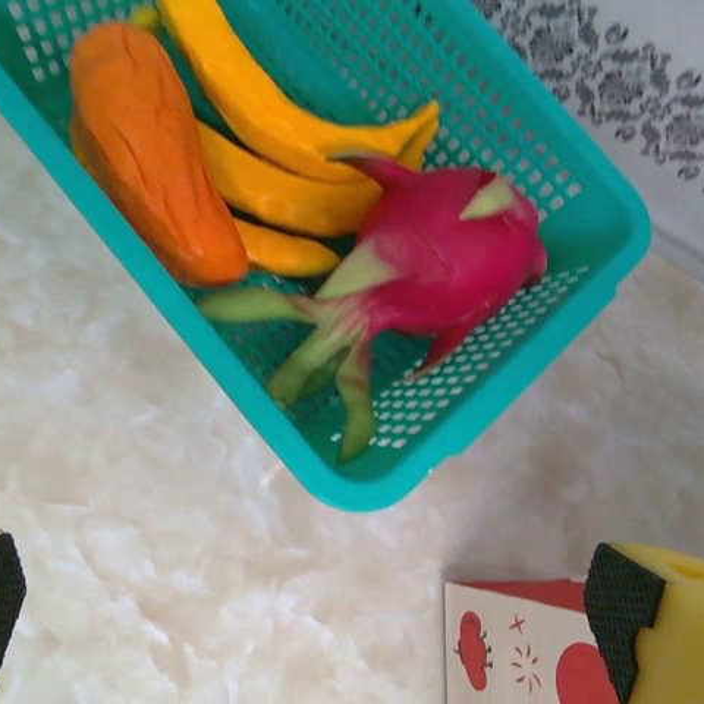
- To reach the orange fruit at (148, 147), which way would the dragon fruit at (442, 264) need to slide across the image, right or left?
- Left.
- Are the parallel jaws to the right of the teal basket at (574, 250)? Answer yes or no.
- No.
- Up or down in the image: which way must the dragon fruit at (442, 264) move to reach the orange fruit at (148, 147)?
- Up.
